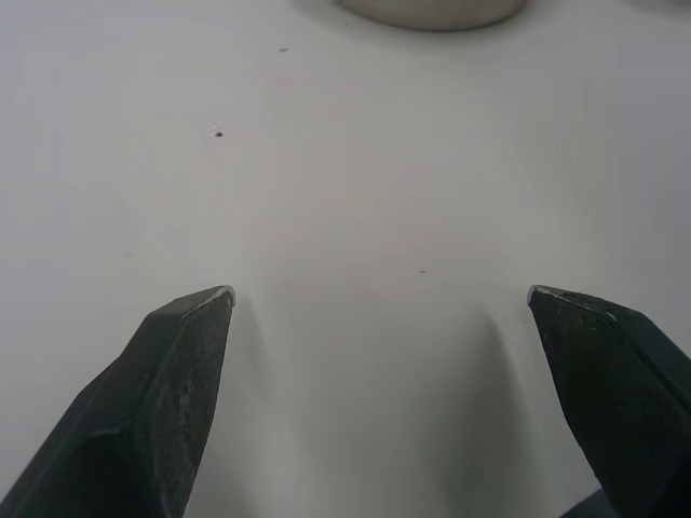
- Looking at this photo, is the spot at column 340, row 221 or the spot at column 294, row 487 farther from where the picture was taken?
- the spot at column 340, row 221
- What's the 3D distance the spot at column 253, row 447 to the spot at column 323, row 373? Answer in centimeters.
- 2.3 cm
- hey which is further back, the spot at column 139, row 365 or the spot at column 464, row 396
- the spot at column 464, row 396
